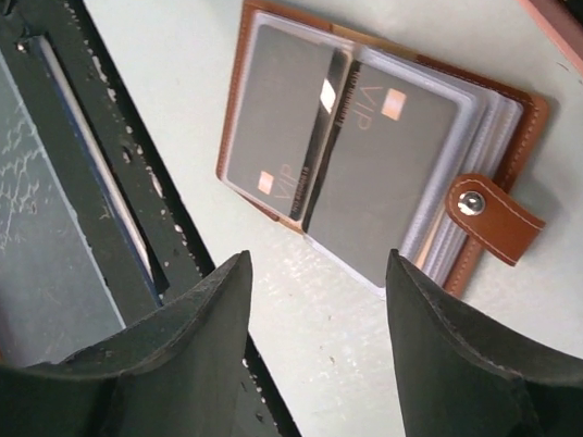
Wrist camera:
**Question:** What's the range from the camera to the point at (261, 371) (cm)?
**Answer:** 30.6 cm.

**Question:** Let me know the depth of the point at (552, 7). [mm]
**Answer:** 140 mm.

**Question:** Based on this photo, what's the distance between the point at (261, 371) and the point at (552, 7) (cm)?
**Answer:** 25.5 cm.

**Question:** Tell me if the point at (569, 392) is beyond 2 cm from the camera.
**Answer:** Yes.

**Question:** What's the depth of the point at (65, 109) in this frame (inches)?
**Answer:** 15.2 in.

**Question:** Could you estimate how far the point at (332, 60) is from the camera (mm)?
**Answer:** 206 mm.

